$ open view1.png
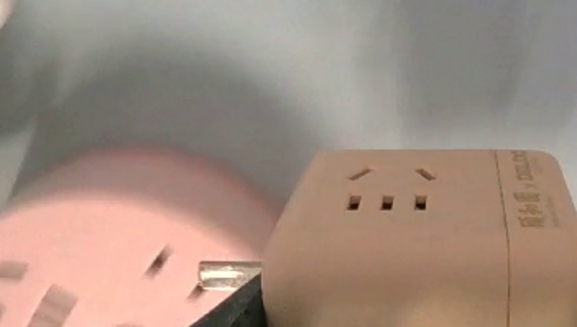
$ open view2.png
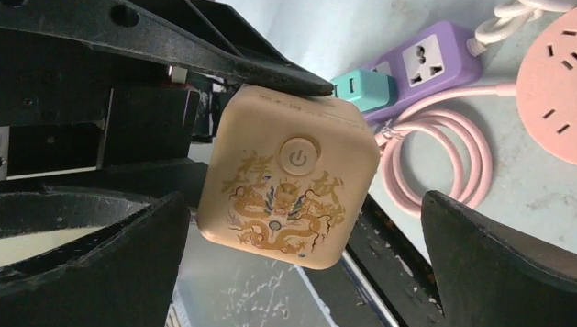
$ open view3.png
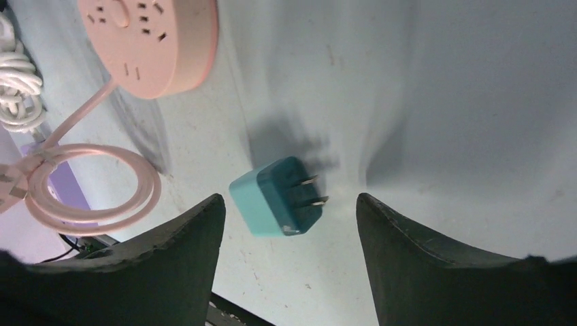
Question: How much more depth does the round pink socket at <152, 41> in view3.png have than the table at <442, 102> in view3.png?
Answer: About 4.3 centimeters further away.

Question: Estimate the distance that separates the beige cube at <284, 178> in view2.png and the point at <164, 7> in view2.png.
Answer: Best guess: 9.6 centimeters.

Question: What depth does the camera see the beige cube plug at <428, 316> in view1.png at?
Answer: 12.0 centimeters.

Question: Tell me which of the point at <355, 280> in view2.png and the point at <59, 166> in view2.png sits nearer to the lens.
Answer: The point at <59, 166> in view2.png sits closer.

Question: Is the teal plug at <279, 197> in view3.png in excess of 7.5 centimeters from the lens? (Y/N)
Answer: Y

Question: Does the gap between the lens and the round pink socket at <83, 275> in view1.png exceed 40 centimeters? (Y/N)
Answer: N

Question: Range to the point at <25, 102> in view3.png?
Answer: 37.2 centimeters, roughly.

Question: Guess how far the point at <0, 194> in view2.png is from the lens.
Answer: 15.1 centimeters, roughly.

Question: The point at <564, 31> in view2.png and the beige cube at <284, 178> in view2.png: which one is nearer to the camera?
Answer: The beige cube at <284, 178> in view2.png sits closer.

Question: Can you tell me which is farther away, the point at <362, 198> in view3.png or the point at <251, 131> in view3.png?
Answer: The point at <251, 131> in view3.png is more distant.

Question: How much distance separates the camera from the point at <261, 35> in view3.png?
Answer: Roughly 15.3 centimeters from the viewpoint.

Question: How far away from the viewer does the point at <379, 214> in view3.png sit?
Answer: 10.7 centimeters from the camera.

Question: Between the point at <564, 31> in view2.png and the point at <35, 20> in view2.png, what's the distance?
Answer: About 27.6 centimeters.

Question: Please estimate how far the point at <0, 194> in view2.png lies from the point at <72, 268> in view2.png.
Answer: Best guess: 9.5 centimeters.

